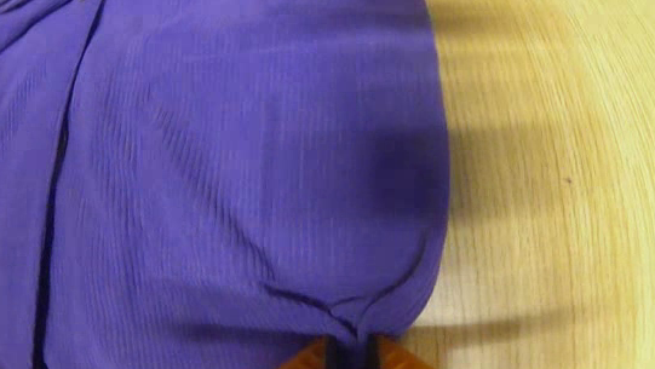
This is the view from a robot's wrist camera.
what is distance between the table located at (627, 107) and the point at (460, 12)
I need it in inches. No need to be exact. Format: JSON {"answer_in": 4}
Please report the distance between the lens and the point at (517, 219). I need it in inches. No need to be exact. Format: JSON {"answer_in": 6}
how far away is the point at (473, 191) from the camera in this shot
I need it in inches. No need to be exact. Format: JSON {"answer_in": 6}
camera to the table located at (627, 107) distance pls
I need it in inches. No need to be exact. Format: JSON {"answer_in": 6}
The point at (473, 188) is how far from the point at (477, 98), in inches? No need to be exact. Format: JSON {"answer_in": 2}
